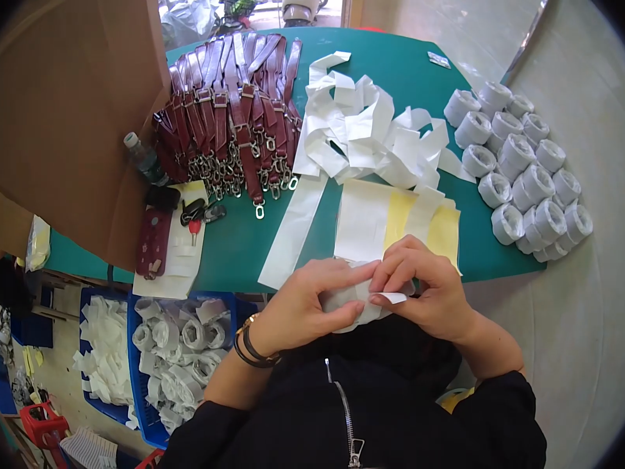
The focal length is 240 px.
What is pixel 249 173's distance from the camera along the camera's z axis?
487mm

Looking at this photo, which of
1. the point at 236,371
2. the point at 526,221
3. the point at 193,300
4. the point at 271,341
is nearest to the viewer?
the point at 271,341

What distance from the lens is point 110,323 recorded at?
2.641 feet

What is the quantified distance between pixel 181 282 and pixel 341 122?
1.773 feet

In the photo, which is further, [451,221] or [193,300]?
[193,300]

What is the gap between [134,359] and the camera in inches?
24.71

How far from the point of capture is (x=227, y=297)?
751mm

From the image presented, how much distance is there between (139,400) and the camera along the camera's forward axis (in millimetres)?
577

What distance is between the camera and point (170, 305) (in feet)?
2.501

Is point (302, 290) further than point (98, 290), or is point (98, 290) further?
point (98, 290)

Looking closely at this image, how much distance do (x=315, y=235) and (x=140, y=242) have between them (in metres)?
0.411

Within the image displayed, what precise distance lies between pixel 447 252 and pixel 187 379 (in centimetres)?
82.2

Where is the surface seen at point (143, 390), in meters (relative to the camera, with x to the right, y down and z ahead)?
(-0.660, 0.613, 0.614)

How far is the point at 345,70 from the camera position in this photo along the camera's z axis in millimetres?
716

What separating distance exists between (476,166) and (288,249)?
0.542 metres

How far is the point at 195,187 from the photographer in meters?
0.506

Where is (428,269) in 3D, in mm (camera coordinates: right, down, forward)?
(99, 30, 187)

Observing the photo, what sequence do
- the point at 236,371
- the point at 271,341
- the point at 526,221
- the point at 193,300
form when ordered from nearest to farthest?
the point at 271,341
the point at 236,371
the point at 526,221
the point at 193,300

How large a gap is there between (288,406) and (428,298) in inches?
15.24

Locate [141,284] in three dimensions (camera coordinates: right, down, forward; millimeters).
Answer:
(-382, 112, 431)

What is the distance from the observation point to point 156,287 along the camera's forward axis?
43.0 cm

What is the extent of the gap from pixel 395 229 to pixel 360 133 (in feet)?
0.792

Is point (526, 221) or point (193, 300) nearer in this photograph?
point (526, 221)
